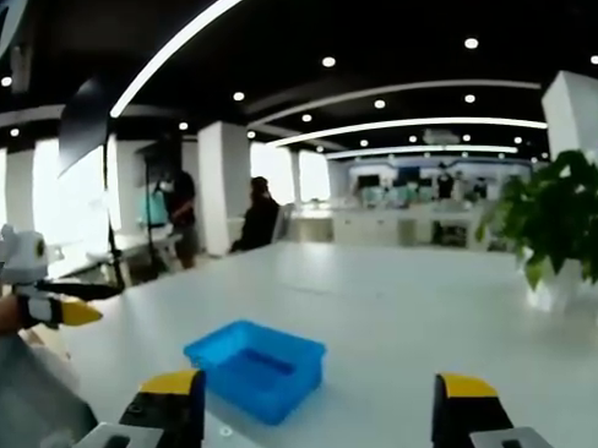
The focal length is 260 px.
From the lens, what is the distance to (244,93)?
131.60 inches

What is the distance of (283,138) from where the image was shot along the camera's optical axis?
4849mm

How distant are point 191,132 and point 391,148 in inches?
148.46

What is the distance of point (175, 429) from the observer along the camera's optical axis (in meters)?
0.06

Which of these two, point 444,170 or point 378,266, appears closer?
point 378,266

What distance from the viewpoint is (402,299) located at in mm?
547

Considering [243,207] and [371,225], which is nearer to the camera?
[371,225]

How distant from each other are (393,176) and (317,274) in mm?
4335

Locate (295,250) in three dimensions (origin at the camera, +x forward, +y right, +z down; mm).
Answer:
(1176, -14, 120)

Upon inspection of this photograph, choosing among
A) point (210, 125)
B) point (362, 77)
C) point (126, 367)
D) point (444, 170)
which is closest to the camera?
point (126, 367)

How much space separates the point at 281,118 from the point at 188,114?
179.9cm

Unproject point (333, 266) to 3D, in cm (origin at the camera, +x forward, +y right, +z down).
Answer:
(87.6, 11.9, 14.5)

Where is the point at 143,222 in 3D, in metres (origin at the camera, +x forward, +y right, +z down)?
(1.947, -1.327, -0.043)

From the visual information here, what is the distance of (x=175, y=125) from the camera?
4.08 metres

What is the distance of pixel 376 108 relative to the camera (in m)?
4.06

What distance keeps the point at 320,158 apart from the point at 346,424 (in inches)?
192.02

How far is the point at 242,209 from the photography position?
405.2cm

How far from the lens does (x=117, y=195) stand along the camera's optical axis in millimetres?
3377

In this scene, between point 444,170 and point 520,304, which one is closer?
point 520,304

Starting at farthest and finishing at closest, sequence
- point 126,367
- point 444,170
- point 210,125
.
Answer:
point 444,170 > point 210,125 > point 126,367

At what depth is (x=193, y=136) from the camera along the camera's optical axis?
4.43 m

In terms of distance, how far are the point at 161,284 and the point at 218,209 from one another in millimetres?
3265

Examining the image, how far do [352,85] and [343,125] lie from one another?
58.55 inches
